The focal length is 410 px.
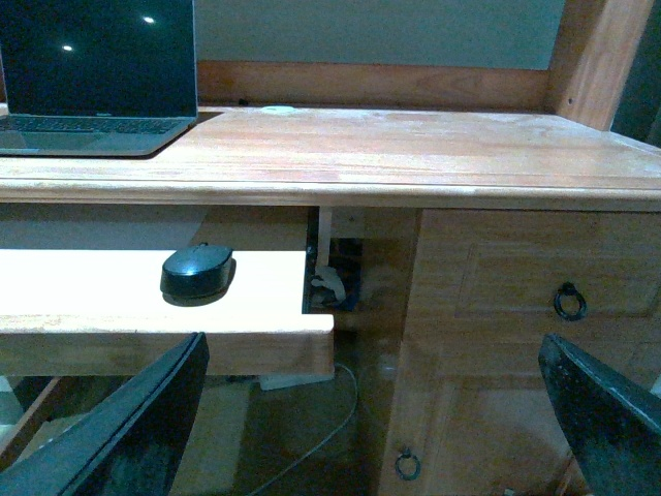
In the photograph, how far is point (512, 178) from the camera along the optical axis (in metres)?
0.46

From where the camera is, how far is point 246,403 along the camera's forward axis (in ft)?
3.60

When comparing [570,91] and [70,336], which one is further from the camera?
[570,91]

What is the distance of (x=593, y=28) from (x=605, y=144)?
243 millimetres

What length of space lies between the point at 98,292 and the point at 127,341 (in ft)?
0.30

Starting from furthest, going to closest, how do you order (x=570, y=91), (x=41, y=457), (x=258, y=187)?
(x=570, y=91), (x=258, y=187), (x=41, y=457)

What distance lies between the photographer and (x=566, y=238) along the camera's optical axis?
454mm

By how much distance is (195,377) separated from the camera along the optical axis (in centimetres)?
9.4

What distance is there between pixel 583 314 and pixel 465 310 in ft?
0.46

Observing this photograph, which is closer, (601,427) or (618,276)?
(601,427)

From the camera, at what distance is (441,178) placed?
45.0 cm

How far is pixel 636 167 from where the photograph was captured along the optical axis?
51.8cm

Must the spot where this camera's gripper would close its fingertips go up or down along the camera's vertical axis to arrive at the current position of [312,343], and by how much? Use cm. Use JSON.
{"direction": "down", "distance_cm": 4.7}

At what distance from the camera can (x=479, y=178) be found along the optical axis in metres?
0.45

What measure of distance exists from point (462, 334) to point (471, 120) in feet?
1.32

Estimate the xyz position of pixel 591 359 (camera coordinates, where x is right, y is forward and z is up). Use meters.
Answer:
(0.055, 0.087, -0.023)

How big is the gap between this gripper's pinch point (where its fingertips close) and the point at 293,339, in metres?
0.22

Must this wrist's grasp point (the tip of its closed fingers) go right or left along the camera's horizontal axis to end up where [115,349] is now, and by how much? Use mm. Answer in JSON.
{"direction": "left", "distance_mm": 171}

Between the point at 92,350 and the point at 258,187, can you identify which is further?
the point at 258,187

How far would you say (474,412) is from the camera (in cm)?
61.4

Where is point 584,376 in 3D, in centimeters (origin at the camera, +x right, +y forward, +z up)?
(5.2, 8.3, -2.5)

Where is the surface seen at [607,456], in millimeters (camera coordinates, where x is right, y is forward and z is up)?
(53, 79, -39)

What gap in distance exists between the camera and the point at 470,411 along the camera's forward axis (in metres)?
0.61

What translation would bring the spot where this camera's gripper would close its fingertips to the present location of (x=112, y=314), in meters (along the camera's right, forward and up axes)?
(-0.178, 0.217, -0.025)

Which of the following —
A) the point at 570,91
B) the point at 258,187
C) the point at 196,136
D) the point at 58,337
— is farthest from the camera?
the point at 570,91

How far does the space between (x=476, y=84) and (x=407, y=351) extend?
2.091 ft

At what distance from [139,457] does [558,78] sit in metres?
0.98
